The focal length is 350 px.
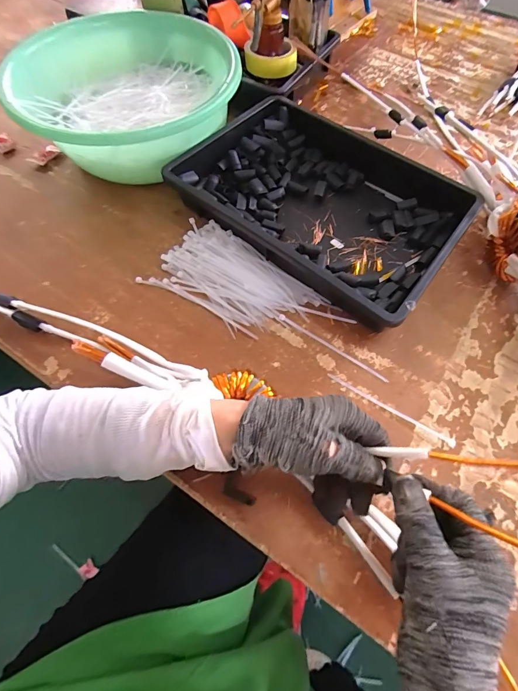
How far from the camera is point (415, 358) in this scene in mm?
399

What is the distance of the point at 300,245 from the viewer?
45.5 centimetres

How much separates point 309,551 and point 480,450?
197mm

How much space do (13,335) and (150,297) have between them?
15.0 centimetres

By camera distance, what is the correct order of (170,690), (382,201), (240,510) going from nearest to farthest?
(240,510) < (170,690) < (382,201)

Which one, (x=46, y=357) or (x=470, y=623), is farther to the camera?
(x=46, y=357)

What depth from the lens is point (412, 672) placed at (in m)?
0.221

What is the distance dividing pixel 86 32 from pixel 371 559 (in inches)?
30.79

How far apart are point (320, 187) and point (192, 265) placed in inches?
8.70

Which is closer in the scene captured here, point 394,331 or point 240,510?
point 240,510

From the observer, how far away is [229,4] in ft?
1.917

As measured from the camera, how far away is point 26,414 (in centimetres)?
33.6

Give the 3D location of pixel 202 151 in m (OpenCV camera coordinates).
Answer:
(-0.076, -0.285, 0.489)

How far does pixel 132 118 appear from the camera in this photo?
1.602ft

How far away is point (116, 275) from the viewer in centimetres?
47.5

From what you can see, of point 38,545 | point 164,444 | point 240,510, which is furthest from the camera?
point 38,545

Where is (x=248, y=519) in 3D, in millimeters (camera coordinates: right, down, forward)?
(-3, 154, 354)

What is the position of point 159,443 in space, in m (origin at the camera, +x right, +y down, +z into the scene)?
(-0.072, 0.071, 0.303)

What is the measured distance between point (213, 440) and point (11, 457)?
0.166m

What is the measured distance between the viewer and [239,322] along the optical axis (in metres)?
0.430

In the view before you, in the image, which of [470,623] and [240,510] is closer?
[470,623]

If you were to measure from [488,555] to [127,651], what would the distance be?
1.177ft

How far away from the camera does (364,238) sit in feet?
1.514
